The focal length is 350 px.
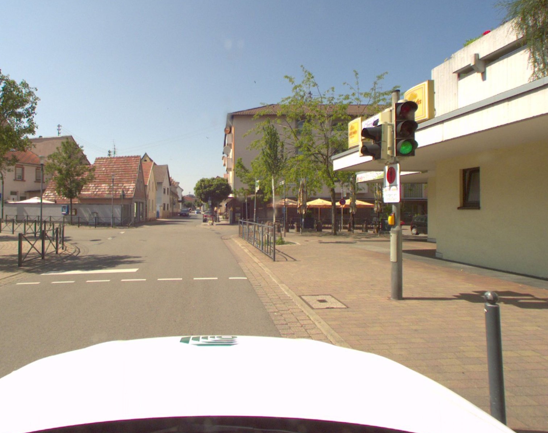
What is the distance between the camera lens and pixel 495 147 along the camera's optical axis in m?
8.98

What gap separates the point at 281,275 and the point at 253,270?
96 centimetres

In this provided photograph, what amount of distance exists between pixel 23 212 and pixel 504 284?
37.7 meters

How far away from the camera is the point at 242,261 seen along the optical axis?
32.9 ft

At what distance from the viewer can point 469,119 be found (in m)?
6.87

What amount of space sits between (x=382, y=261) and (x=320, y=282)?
3.17 m

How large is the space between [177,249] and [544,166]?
10.5 metres

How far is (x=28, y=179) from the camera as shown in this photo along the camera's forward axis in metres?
39.6

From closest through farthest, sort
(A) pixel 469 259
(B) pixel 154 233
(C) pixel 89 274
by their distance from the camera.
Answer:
(C) pixel 89 274 < (A) pixel 469 259 < (B) pixel 154 233

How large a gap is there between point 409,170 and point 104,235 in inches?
653

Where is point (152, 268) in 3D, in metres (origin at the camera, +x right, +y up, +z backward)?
(-3.08, -1.30, -8.39)

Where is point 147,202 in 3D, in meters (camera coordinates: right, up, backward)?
(-16.12, 1.74, -41.75)

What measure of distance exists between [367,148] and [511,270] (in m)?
5.03

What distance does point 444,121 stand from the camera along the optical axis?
7409 mm

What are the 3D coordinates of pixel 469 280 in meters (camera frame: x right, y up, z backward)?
(3.50, -1.15, -7.52)

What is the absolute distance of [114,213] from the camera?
30.4 meters

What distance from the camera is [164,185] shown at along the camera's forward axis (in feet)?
181

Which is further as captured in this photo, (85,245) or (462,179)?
(85,245)

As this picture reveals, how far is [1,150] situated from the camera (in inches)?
420

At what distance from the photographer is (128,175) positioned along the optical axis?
3631 cm

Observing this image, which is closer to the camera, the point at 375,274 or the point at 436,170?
the point at 375,274

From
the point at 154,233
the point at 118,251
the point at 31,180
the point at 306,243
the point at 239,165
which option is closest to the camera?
the point at 118,251

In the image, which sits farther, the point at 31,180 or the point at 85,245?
the point at 31,180
